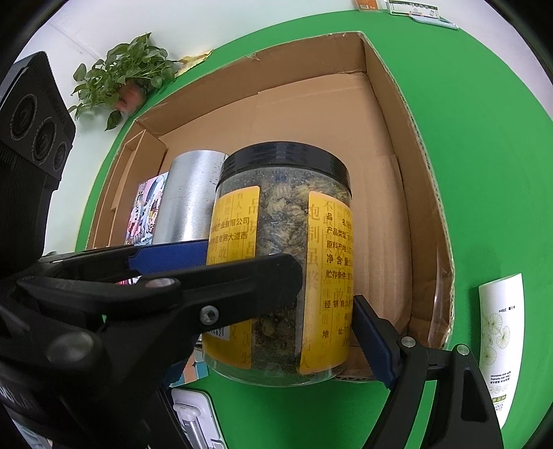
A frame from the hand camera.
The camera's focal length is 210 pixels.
Q: distance from the black screw lid near column 285, row 161 to pixel column 457, row 197? Measure in cm. Leave out the unit.
A: 17.9
Q: Camera-to-pixel column 437, row 117 range? Measure in cm. Leave out the unit.
A: 17.4
Q: For this image, is the camera closer to the black screw lid near column 285, row 161 or not, when compared with pixel column 141, row 186?
A: yes
Q: How far is pixel column 141, row 186 to pixel column 215, row 111? Measure in cm. Leave out the unit.
A: 17.9
Q: Is pixel column 457, row 197 less than 10 cm away from where the picture was taken?
A: no
Q: Work out how far pixel column 354, row 185 is from pixel column 408, row 247. Measure in cm. Leave out the unit.
A: 7.6
Q: need distance pixel column 437, row 117 to pixel column 172, row 199
Measure in cm. Leave out the unit.
A: 31.0
Q: Estimate the extra distance from the camera to pixel column 215, row 111 compared with pixel column 354, row 185. Measure in cm. Leave out the unit.
A: 12.9
